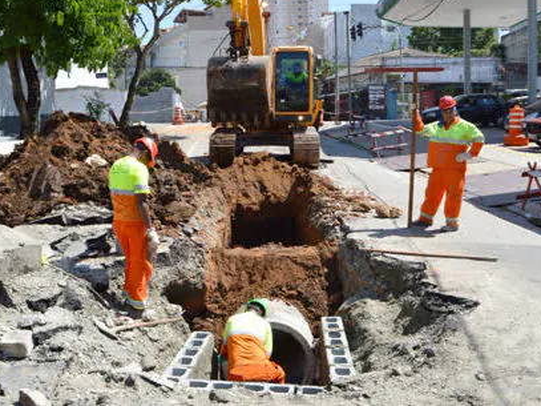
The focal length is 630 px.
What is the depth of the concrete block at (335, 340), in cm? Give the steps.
Edge pixels: (323, 339), (347, 339)
True size ≈ 23.7 cm
Size in the image = 347 − 323 = 24 px
Depth = focal length × true size / size in the image = 630 × 23.7 / 24 = 622.1 cm
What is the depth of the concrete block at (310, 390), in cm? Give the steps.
Edge pixels: (296, 390), (324, 390)
True size ≈ 23.0 cm
Size in the image = 324 − 296 = 28 px
Depth = focal length × true size / size in the image = 630 × 23.0 / 28 = 517.5 cm
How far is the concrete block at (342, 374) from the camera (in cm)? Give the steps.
Edge pixels: (328, 372), (356, 372)
True size ≈ 24.2 cm
Size in the image = 356 − 328 = 28 px
Depth = focal length × true size / size in the image = 630 × 24.2 / 28 = 544.5 cm
